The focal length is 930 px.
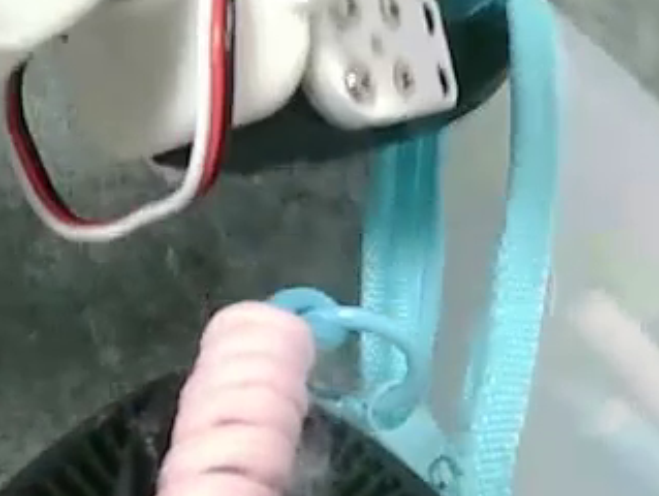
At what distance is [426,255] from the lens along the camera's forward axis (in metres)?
0.206

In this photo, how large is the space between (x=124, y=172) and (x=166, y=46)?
0.126 m

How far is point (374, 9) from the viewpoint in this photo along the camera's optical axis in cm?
13.7

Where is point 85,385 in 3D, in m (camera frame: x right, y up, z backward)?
(-0.063, -0.036, -0.239)

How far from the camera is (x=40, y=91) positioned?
250mm

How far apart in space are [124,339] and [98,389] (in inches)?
0.58

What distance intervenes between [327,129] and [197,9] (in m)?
0.028

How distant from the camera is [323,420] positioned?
12.7cm

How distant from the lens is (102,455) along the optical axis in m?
0.111

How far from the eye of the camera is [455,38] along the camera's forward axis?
0.191m

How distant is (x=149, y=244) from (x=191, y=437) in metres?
0.141

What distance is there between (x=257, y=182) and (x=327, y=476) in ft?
0.522

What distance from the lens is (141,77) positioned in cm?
13.7

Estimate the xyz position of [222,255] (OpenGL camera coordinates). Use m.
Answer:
(-0.030, -0.002, -0.258)

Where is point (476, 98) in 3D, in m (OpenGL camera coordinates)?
(0.030, 0.031, -0.195)

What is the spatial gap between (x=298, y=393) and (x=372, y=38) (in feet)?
0.173

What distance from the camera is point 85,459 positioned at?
0.110m

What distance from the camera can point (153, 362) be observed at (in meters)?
0.245
